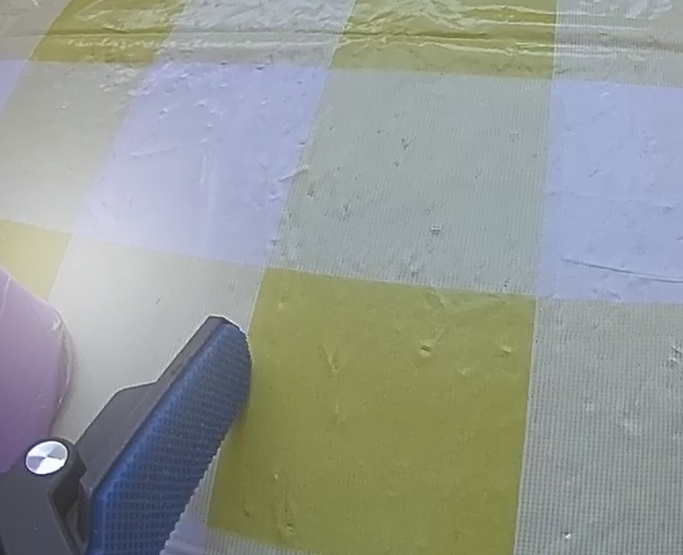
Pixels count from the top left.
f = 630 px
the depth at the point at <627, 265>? 4.6 inches from the camera.
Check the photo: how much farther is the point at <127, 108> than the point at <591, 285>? The point at <127, 108> is farther by 2.0 inches.
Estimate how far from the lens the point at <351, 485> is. Maybe 4.5 inches.
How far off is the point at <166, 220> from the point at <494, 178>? ~3.0 inches
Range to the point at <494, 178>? Looks like 5.2 inches.
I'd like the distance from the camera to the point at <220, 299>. That's 5.3 inches.
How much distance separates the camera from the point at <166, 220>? Roughly 5.8 inches.
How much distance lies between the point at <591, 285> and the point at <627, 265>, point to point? The distance is about 0.3 inches.
